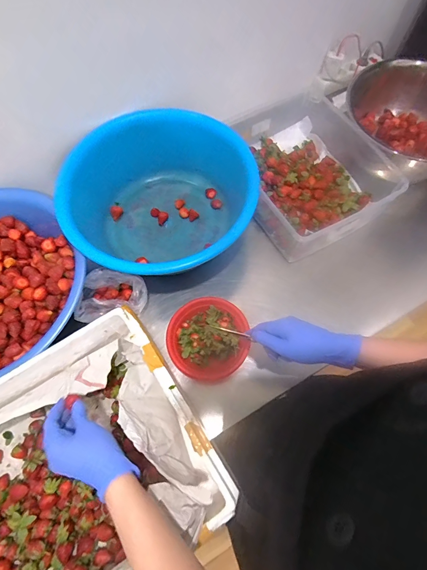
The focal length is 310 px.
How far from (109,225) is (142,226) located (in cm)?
7.8

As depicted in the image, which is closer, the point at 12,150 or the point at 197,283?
the point at 197,283

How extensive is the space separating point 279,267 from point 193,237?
0.209m

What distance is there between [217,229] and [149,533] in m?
0.559

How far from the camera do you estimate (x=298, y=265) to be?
70.0 cm

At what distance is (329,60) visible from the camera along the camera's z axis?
2.499ft

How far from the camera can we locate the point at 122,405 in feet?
1.587

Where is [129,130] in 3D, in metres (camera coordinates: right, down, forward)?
(-0.181, -0.334, 0.669)

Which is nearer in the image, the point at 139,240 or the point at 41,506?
the point at 41,506

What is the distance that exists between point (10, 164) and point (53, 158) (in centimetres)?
15.8

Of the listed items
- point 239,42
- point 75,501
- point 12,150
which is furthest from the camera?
point 12,150

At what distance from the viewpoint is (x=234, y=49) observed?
1.030m

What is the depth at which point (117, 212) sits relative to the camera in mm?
731

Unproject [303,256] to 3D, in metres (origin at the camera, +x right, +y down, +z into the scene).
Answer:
(0.204, -0.065, 0.701)

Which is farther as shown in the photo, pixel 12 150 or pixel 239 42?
pixel 12 150

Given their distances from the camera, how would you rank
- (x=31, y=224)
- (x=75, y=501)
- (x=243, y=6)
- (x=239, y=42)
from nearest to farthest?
(x=75, y=501), (x=31, y=224), (x=243, y=6), (x=239, y=42)

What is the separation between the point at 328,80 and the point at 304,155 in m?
0.238

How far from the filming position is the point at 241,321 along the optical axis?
612mm

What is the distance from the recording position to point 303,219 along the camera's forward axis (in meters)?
0.700

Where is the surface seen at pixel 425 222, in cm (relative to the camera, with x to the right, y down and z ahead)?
(54.8, -16.2, 79.7)

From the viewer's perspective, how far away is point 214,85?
1165 mm

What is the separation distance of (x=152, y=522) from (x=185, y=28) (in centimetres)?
132.3

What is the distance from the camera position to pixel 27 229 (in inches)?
26.78
